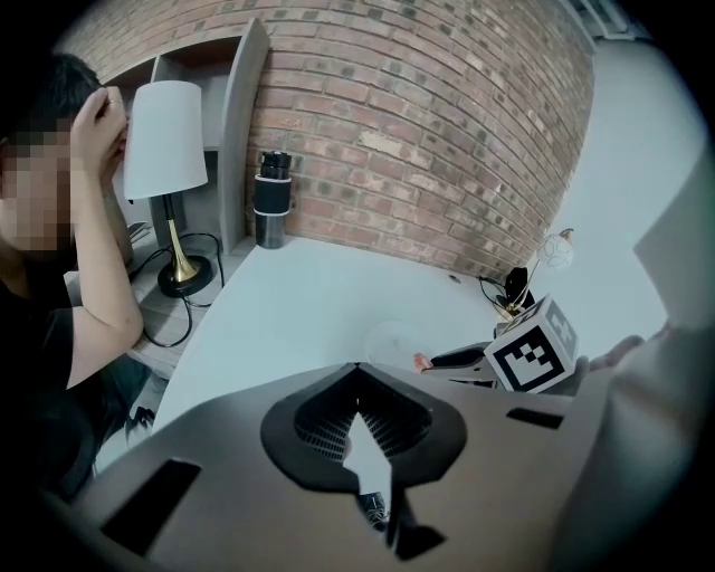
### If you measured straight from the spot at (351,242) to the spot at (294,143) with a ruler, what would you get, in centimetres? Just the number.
35.7

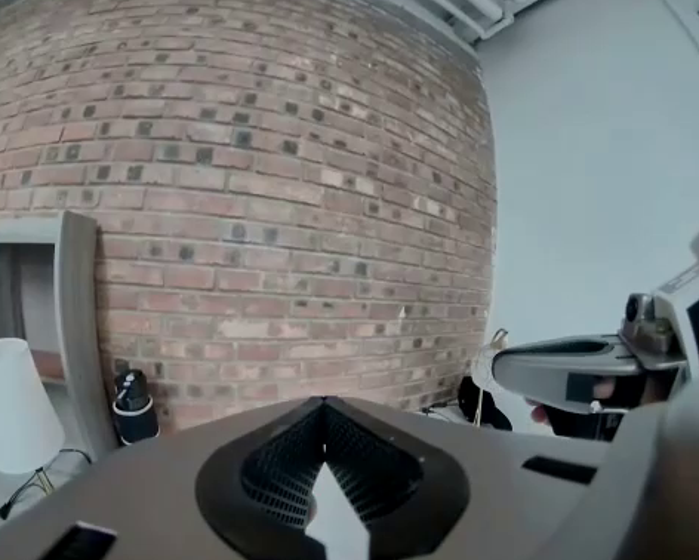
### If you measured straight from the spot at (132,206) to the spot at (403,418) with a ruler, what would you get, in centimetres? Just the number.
61.5

